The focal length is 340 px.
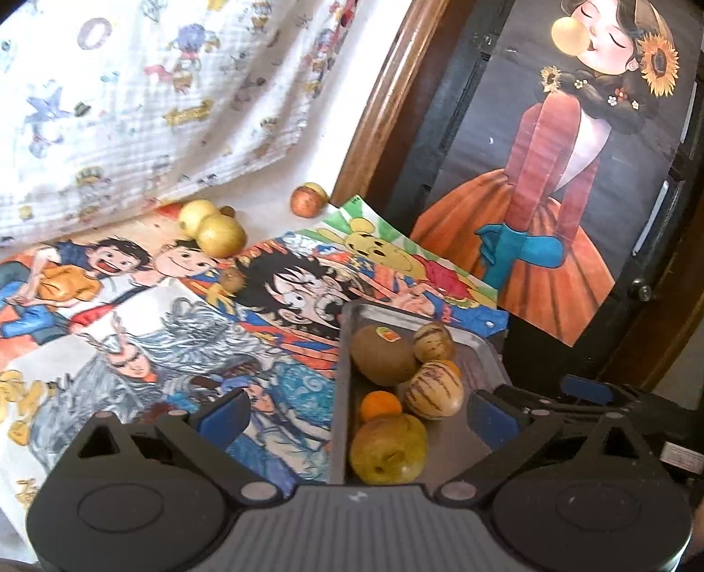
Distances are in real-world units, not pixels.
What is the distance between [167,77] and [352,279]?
36.1 cm

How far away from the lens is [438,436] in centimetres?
26.8

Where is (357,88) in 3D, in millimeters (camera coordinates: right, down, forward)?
(9, -431, 652)

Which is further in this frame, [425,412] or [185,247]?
[185,247]

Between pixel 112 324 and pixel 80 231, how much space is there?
0.546 ft

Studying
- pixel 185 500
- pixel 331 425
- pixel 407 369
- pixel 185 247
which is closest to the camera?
pixel 185 500

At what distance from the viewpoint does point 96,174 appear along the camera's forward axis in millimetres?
262

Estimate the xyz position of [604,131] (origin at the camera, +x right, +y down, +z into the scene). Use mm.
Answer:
(659, -423, 645)

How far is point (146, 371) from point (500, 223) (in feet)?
2.817

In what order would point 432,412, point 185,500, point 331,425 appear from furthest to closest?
point 432,412 → point 331,425 → point 185,500

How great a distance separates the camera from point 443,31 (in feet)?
2.116

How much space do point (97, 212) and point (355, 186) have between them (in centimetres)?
53.4

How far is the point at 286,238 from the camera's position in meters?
0.528

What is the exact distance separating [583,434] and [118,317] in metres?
0.317

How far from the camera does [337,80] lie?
2.051 feet

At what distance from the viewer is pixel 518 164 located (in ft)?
2.526

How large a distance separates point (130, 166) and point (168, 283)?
0.144 metres

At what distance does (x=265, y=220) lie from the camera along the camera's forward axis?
1.871 feet

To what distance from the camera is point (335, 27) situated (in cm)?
46.9

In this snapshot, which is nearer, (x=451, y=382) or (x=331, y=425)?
(x=331, y=425)

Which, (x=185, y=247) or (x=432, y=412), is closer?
(x=432, y=412)

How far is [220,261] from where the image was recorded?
15.66 inches

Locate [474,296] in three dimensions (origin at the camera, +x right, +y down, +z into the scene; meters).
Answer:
(0.234, 0.017, 0.620)
